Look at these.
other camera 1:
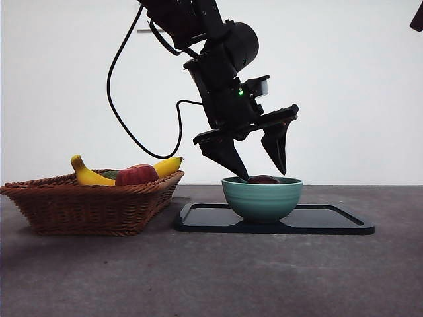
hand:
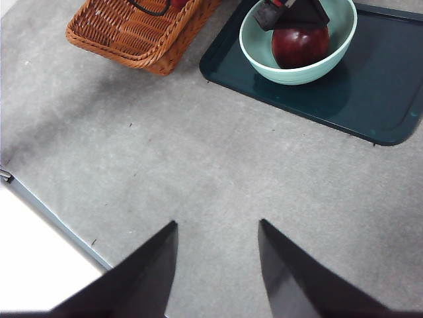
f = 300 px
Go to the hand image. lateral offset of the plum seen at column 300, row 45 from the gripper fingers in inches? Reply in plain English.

For the plum seen at column 300, row 45: 3.5 in to the right.

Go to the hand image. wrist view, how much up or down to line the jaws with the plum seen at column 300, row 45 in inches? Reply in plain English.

A correction of 2.7 in up.

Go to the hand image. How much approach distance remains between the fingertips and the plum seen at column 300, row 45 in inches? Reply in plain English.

It's 9.1 in.

